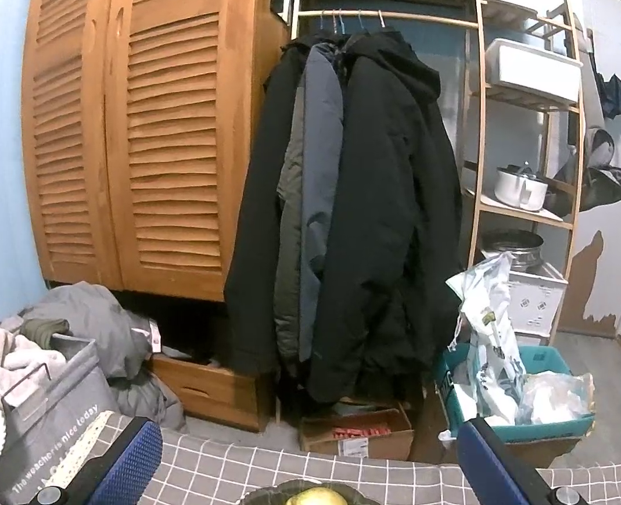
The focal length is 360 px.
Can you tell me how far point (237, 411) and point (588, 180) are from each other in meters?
1.19

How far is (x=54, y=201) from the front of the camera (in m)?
0.85

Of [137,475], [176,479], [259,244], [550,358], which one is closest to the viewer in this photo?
[137,475]

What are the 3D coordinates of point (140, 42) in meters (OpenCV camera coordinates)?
(-0.384, -0.513, 0.662)

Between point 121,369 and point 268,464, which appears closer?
point 268,464

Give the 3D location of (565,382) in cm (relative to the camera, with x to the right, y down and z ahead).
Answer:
(54.7, 24.7, 57.8)

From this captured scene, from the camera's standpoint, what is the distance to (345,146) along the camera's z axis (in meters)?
0.62

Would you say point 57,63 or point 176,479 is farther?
point 57,63

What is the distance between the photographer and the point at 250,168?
0.69 meters

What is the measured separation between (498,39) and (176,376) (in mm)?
1221

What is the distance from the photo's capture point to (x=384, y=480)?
0.42m

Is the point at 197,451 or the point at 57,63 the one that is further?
the point at 57,63

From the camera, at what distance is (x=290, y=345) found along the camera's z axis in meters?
0.71

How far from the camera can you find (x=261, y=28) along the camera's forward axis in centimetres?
65.1

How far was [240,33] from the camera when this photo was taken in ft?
2.04

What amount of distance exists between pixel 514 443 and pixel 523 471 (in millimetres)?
673

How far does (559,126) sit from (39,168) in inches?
63.53

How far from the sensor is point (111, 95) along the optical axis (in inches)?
28.02

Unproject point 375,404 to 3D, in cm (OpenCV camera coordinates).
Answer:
(18.7, 42.4, 92.8)

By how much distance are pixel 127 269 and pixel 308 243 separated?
0.53 m

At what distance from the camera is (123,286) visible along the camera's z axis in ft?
2.87

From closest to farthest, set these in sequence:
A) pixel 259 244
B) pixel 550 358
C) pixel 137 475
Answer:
1. pixel 137 475
2. pixel 259 244
3. pixel 550 358

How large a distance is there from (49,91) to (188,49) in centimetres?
47.9
